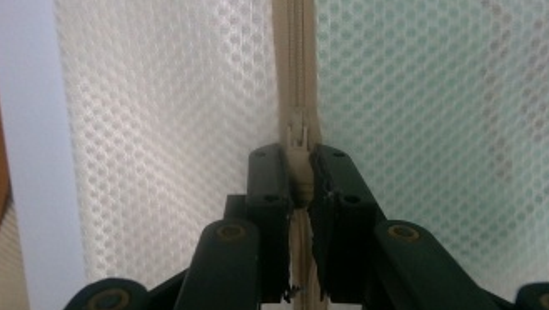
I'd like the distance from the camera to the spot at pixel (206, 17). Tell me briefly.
12.4 cm or so.

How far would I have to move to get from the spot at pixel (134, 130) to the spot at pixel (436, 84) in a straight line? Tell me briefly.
They're about 10.9 cm apart.

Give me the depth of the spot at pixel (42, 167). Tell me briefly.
12.9 cm.

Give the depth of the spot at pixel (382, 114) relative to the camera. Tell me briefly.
It's 13.1 cm away.

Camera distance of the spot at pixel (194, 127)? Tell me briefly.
I'd estimate 12.9 cm.

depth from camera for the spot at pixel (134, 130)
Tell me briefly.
The spot at pixel (134, 130) sits about 12.9 cm away.

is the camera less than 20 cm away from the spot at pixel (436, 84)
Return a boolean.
True

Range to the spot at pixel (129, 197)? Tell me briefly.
Estimated at 13.0 cm.

